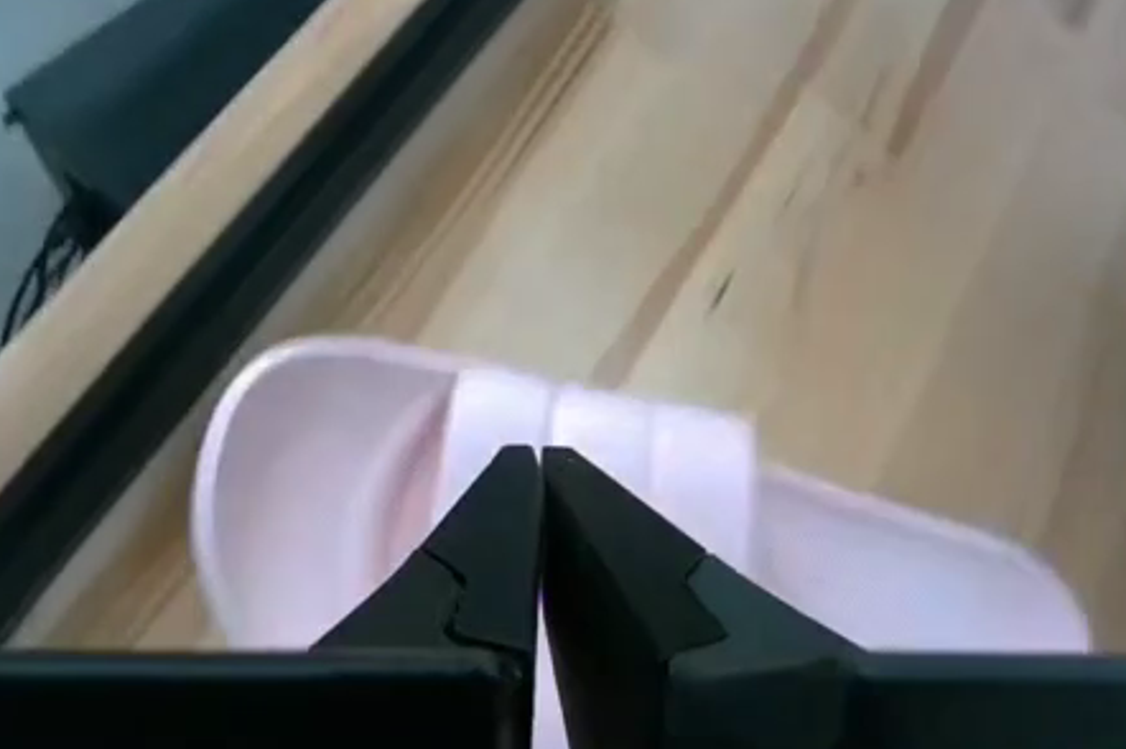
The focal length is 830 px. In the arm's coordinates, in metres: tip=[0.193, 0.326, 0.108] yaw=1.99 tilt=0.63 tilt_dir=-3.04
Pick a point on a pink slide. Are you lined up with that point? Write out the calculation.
Pink slide: pixel (360, 424)
Spot straight below the gripper: (417, 523)
Gap right in the picture ≈ -0.018 m
Gap up in the picture ≈ 0.022 m
Picture right, in the arm's axes = (cos(yaw), sin(yaw)) = (cos(1.99), sin(1.99)) = (-0.407, 0.913)
Picture up, in the arm's axes = (-sin(yaw), cos(yaw)) = (-0.913, -0.407)
Move = gap right * picture right + gap up * picture up = -0.018 * (-0.407, 0.913) + 0.022 * (-0.913, -0.407) = (-0.013, -0.025) m
Target = tip + move = (0.193, 0.326) + (-0.013, -0.025) = (0.180, 0.301) m
Distance to move = sqrt((-0.013)^2 + (-0.025)^2) = 0.028 m
Lined up (within 0.02 m)? 0.028 >= 0.02, so no
